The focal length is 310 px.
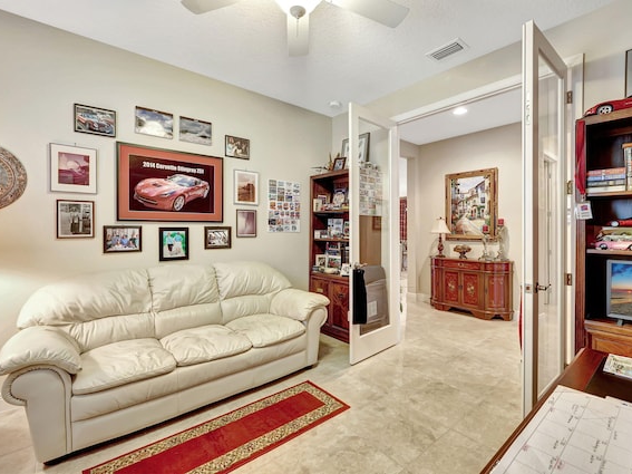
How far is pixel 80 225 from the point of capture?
258 centimetres

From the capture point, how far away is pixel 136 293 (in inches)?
102

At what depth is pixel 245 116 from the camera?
349 centimetres

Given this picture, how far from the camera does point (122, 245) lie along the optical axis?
2775 mm

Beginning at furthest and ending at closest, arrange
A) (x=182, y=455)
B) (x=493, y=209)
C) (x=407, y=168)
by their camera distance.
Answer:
(x=407, y=168)
(x=493, y=209)
(x=182, y=455)

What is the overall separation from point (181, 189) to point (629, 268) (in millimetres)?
3538

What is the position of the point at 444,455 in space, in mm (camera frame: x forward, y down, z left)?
(1721, 1247, -734)

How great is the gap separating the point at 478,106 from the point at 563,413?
148 inches

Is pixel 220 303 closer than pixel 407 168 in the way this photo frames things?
Yes

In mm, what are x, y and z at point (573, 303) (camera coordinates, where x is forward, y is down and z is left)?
(2109, 473, -1825)

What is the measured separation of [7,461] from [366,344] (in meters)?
2.57

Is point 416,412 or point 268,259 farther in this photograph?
point 268,259

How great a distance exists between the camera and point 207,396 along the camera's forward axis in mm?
2215

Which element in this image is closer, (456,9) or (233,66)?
(456,9)

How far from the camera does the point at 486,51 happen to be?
265cm

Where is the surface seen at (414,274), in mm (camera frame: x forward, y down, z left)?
(5695, 713, -1854)

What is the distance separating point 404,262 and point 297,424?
7795 millimetres

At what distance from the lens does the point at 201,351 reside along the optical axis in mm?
2192

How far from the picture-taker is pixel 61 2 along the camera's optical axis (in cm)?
221

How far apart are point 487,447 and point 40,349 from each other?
101 inches

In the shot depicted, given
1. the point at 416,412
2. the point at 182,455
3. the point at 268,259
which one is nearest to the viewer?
the point at 182,455

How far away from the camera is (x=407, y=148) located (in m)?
5.47

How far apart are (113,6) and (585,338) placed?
394cm
